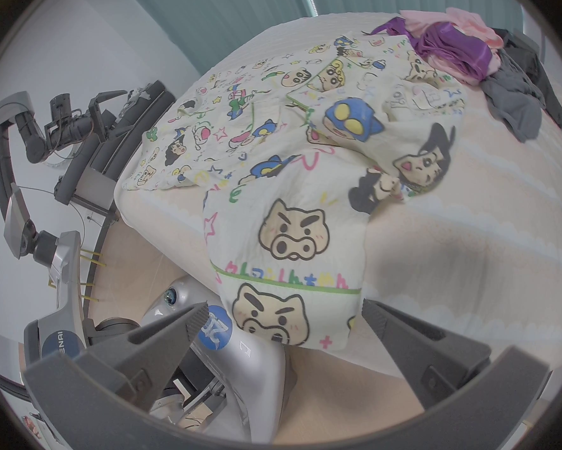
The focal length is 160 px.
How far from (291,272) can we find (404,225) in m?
0.086

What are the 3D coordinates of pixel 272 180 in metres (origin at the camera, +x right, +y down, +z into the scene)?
(-0.006, -0.033, 0.119)

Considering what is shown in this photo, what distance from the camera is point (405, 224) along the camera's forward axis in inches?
3.84

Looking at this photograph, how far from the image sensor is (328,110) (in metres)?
0.101

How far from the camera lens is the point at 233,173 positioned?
155mm

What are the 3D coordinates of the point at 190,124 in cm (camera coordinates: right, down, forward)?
(-18.4, -20.1, 27.3)

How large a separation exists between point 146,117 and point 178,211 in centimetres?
201.1

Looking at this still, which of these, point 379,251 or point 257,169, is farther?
point 257,169

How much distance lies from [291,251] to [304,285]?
0.077 ft

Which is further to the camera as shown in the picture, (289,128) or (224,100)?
(224,100)

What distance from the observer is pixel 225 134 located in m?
0.209

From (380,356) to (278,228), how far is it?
11.3 cm

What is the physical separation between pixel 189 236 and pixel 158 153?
0.262 m

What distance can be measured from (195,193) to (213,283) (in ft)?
0.344

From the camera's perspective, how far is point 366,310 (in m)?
0.086

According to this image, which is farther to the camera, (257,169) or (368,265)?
(257,169)

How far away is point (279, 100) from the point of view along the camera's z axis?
18.1cm

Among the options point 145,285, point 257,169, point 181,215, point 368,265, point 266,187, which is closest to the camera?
point 368,265

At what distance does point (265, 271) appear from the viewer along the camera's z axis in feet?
0.351

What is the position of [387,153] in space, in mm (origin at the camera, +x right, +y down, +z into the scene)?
(68, -45, 88)

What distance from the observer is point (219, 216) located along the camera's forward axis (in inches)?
5.19

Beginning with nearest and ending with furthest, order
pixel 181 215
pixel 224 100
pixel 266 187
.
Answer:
pixel 266 187
pixel 181 215
pixel 224 100

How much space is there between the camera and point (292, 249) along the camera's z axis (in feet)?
0.359
